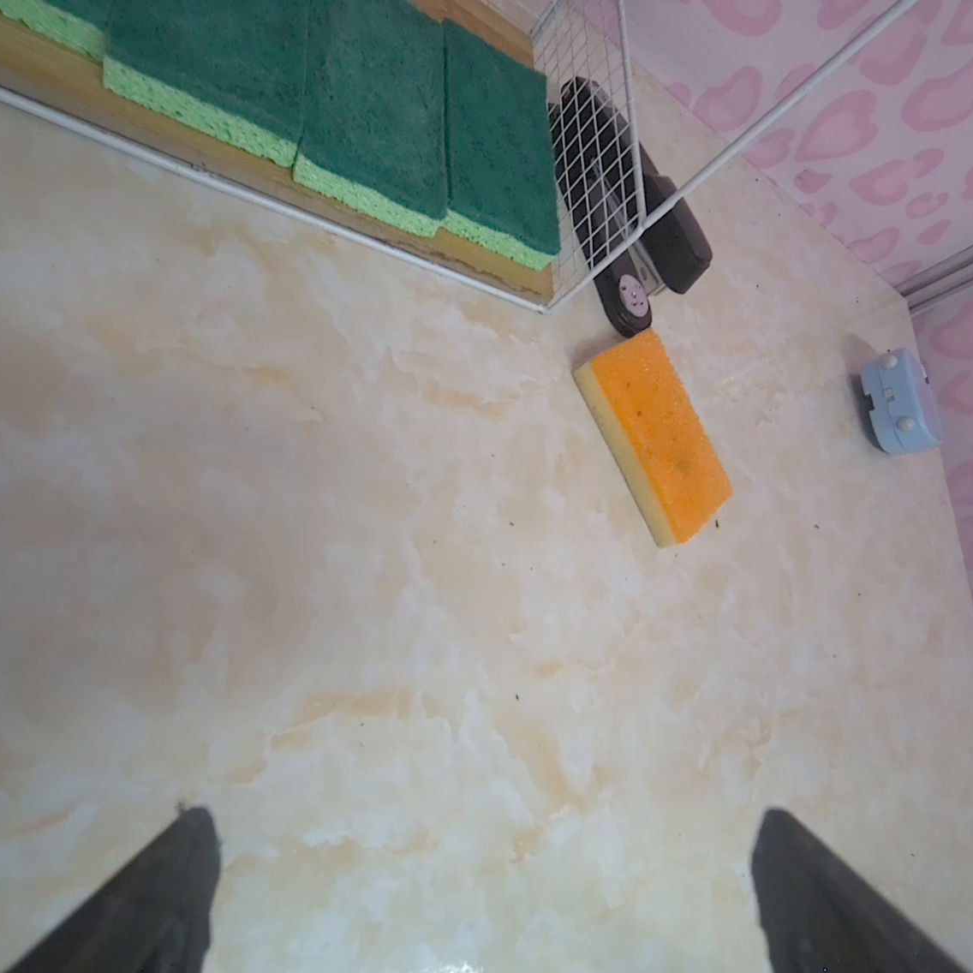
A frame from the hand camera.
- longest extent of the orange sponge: 4.5 inches
